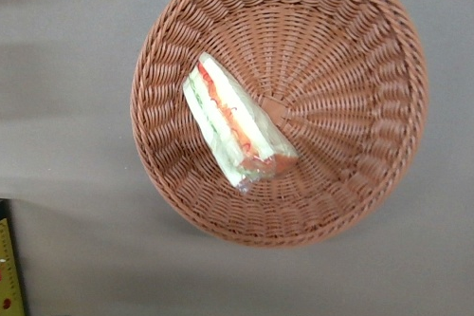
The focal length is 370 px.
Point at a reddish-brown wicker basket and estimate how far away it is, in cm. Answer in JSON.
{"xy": [320, 45], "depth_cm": 37.7}
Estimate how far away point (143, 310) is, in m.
0.540
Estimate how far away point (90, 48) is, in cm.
42.1
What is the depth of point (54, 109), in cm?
45.1
